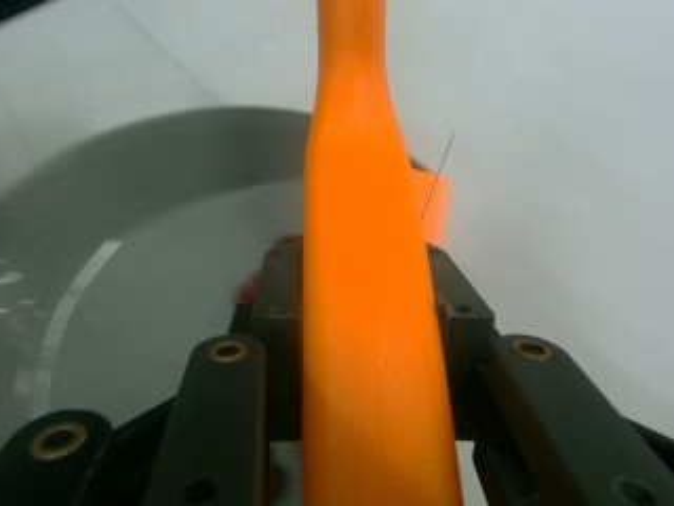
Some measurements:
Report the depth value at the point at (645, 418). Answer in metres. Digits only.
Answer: 0.132
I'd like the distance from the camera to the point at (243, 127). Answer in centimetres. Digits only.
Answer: 18.6
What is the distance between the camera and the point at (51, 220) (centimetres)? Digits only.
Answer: 16.9
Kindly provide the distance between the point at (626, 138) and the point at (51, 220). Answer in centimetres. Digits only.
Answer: 22.5
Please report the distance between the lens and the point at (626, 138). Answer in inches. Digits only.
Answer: 7.3
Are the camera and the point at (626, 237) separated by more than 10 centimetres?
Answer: Yes.
